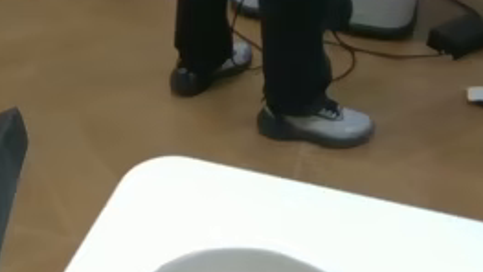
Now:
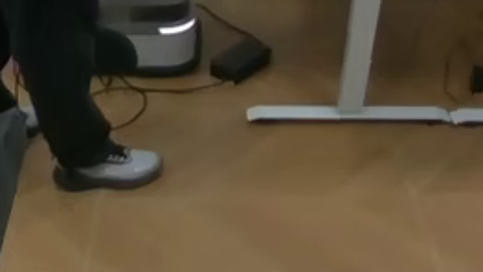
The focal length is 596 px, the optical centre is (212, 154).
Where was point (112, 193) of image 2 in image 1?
[316, 150]
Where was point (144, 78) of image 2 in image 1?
[354, 36]
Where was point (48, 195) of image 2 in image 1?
[250, 138]
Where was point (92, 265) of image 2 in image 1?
hidden
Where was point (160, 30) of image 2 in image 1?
out of view
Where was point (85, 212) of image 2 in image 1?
[285, 163]
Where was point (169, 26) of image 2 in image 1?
out of view
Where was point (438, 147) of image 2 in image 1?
out of view
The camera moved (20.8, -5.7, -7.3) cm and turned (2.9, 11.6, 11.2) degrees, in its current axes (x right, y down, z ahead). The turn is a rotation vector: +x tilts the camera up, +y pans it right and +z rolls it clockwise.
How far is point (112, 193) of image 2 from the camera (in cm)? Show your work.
In image 1: (316, 150)
Lens distortion: small
With the camera's turn undone = (316, 150) rotated by (-2.9, -11.6, -11.2) degrees = (195, 172)
Disparity in x = 195 − 112 = 83 px
Pixels from centre = 195 − 212 = -17 px
Depth = (focal length × move right − pixels from centre × move ahead) ÷ disparity = (596 × 20.8 − (-17) × (-7.3)) ÷ 83 = (12396.8 − 124.1) ÷ 83 = 12272.7 ÷ 83 = 147.9 cm
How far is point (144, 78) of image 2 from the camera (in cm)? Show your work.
In image 1: (354, 36)
Lens distortion: small
With the camera's turn undone = (354, 36) rotated by (-2.9, -11.6, -11.2) degrees = (209, 56)
Disparity in x = 209 − 144 = 65 px
Pixels from centre = 209 − 212 = -3 px
Depth = (focal length × move right − pixels from centre × move ahead) ÷ disparity = (596 × 20.8 − (-3) × (-7.3)) ÷ 65 = (12396.8 − 21.9) ÷ 65 = 12374.9 ÷ 65 = 190.4 cm
